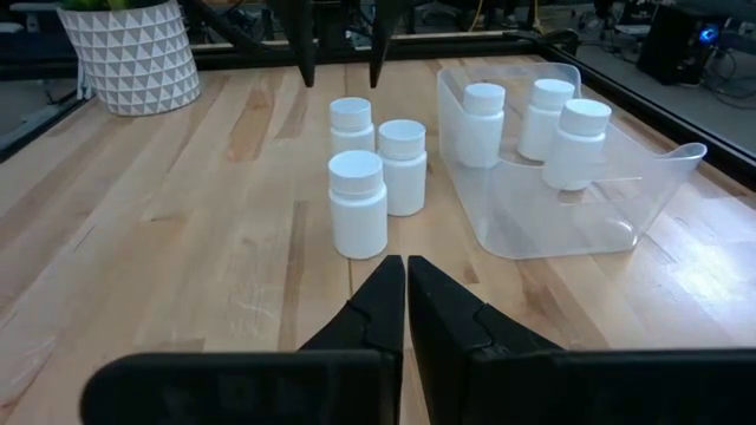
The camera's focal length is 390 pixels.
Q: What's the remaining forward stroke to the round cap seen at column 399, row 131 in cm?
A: Around 19.8 centimetres forward.
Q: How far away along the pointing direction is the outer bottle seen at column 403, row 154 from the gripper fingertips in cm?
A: 18.8 centimetres in the pointing direction.
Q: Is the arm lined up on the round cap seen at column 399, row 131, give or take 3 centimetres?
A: Yes.
